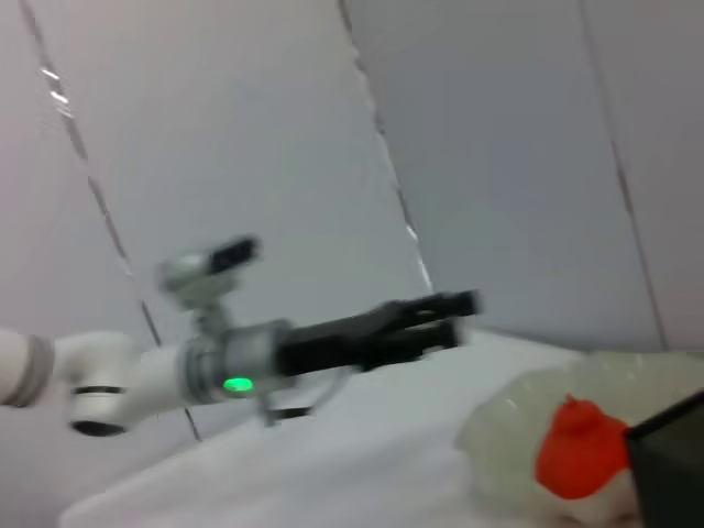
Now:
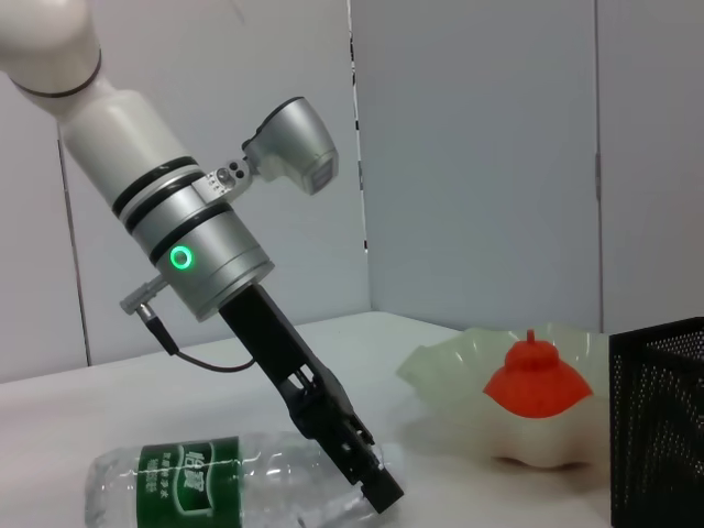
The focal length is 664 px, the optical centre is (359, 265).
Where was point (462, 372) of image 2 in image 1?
[520, 421]
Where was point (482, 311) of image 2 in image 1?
[542, 320]
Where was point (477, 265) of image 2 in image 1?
[528, 278]
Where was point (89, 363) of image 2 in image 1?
[199, 439]
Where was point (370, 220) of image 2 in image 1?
[419, 242]
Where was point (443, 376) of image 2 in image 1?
[503, 431]
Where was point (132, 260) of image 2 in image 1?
hidden
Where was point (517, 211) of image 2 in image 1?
[552, 226]
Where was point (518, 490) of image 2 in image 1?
out of view
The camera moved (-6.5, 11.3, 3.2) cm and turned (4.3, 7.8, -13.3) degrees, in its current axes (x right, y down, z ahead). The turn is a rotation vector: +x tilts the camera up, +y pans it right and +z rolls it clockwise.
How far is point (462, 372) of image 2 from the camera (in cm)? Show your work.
Match in image 1: (520, 421)
Lens distortion: small
With the camera's turn undone = (520, 421) rotated by (-4.3, -7.8, 13.3) degrees = (384, 493)
Disparity in y = 493 − 372 = 121 px
Pixels from centre = 493 − 265 = 228 px
Depth = (focal length × move down − pixels from centre × move ahead) / disparity = (664 × 11.3 − 228 × 3.2) / 121 = (7503.2 − 729.6) / 121 = 6773.6 / 121 = 56.0 cm
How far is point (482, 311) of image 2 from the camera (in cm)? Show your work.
Match in image 1: (542, 320)
Lens distortion: small
With the camera's turn undone = (542, 320) rotated by (-4.3, -7.8, 13.3) degrees = (427, 398)
Disparity in y = 398 − 311 = 87 px
Pixels from centre = 398 − 265 = 133 px
Depth = (focal length × move down − pixels from centre × move ahead) / disparity = (664 × 11.3 − 133 × 3.2) / 87 = (7503.2 − 425.6) / 87 = 7077.6 / 87 = 81.4 cm
